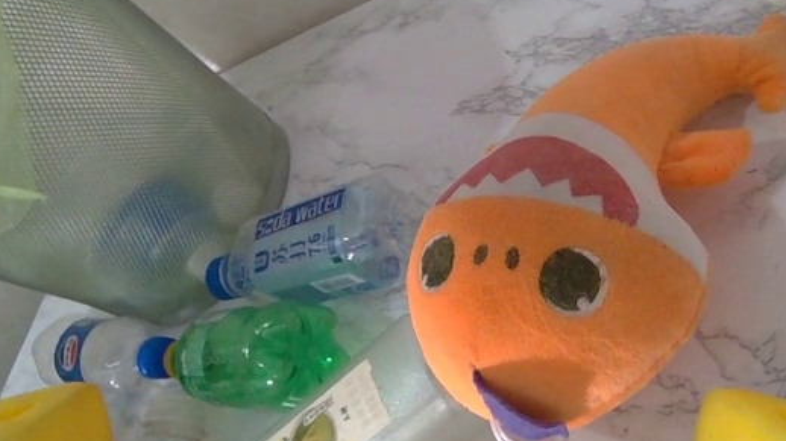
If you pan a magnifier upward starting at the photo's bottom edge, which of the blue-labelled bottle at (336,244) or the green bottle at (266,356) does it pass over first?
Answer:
the green bottle
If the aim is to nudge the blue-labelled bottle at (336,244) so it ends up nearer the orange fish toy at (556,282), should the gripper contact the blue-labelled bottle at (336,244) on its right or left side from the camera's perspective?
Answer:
left
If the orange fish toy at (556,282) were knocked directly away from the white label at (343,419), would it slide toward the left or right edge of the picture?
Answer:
right
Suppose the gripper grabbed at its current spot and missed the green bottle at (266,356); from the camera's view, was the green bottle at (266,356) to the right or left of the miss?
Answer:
left
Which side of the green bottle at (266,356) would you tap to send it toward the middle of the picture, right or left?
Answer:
left
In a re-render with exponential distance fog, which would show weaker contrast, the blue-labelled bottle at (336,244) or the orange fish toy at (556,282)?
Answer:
the blue-labelled bottle
